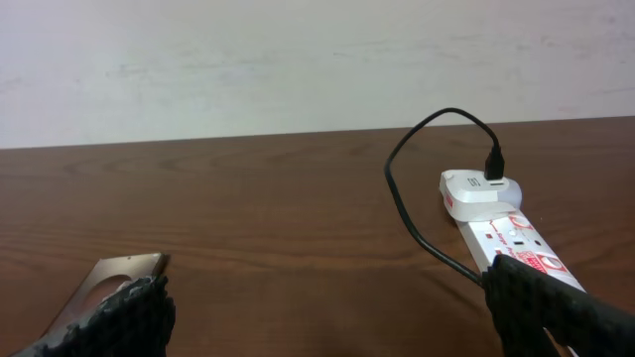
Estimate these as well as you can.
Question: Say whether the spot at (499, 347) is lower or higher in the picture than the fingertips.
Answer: lower

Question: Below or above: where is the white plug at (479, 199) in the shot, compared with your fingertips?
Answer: above

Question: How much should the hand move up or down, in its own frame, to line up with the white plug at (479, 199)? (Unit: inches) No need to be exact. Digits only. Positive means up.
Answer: -3

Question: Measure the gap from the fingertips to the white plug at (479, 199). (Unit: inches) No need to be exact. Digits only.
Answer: 11

